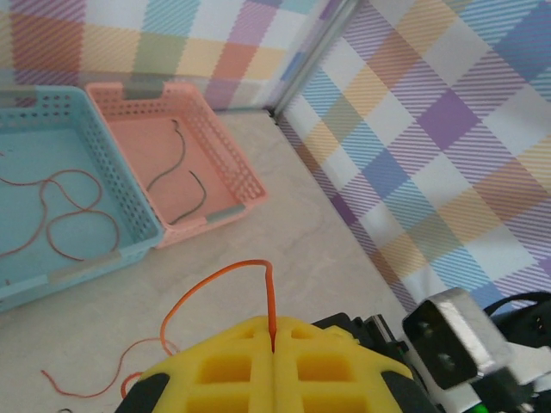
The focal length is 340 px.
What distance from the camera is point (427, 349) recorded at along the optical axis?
186 millimetres

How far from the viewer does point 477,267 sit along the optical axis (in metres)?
0.68

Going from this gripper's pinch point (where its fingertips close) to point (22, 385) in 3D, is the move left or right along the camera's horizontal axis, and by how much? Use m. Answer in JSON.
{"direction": "left", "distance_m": 0.271}

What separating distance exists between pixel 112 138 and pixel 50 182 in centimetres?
11.4

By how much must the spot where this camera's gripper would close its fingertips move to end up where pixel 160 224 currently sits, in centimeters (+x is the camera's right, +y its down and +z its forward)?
(-15.4, -1.2, 37.7)

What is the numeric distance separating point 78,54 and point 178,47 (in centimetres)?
16.9

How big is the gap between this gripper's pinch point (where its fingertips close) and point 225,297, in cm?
47.0

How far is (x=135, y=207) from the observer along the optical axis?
49.1 centimetres

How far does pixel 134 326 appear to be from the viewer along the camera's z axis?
45.3 centimetres

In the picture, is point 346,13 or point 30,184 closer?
point 30,184

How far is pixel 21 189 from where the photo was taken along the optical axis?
0.47 metres

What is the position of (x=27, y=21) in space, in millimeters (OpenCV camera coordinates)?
(-329, -252, 454)

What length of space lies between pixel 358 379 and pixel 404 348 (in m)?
0.19

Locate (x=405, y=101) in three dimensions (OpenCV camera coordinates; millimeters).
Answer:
(286, -225, 715)

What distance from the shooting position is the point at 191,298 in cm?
51.5

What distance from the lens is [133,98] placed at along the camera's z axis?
608mm

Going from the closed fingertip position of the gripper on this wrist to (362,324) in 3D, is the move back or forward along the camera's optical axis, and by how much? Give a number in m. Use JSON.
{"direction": "forward", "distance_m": 0.131}

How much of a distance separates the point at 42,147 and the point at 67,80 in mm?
122

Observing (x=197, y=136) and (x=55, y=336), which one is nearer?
(x=55, y=336)

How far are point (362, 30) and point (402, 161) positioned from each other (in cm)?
30.5

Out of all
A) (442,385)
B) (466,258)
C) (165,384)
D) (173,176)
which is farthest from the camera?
(466,258)

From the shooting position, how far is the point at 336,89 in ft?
2.71

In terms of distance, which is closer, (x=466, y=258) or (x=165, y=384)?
(x=165, y=384)

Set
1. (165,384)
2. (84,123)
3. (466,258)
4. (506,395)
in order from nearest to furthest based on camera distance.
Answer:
(165,384), (506,395), (84,123), (466,258)

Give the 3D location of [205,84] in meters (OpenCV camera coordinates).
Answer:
(-0.143, -0.270, 0.739)

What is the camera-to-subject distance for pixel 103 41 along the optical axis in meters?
0.53

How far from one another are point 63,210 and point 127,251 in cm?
15.0
